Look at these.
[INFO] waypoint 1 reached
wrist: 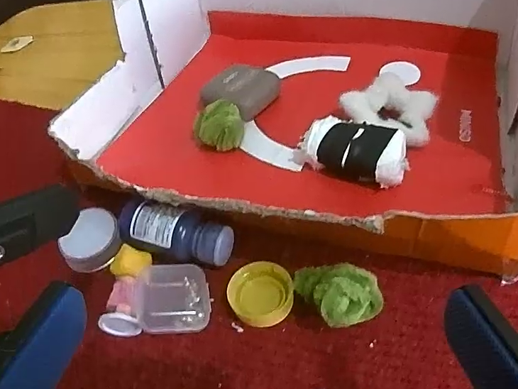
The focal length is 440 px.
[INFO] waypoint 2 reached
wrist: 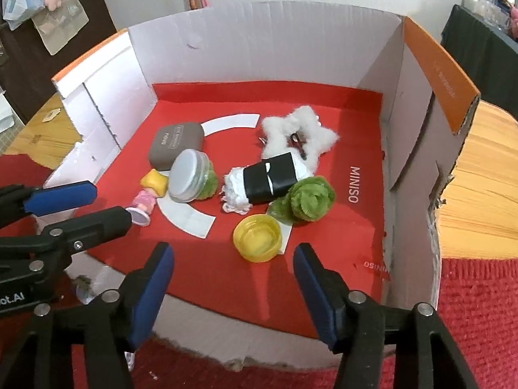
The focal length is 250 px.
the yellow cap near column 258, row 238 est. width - 31 millimeters
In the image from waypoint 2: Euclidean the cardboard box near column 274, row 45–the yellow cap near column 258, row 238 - 168 millimeters
